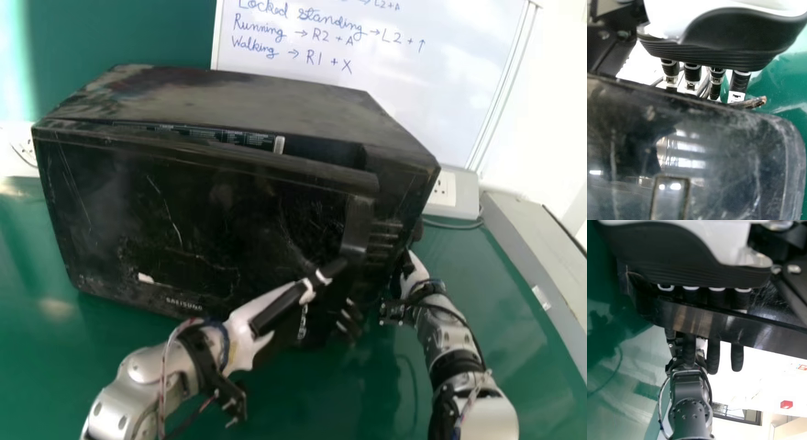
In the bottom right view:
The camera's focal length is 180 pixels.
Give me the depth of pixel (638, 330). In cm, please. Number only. 27.2
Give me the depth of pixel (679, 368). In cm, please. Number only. 25.4
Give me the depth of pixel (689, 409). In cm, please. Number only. 21.1
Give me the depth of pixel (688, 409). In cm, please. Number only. 21.1
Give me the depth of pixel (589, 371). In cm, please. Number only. 17.6
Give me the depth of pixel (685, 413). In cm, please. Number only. 20.8
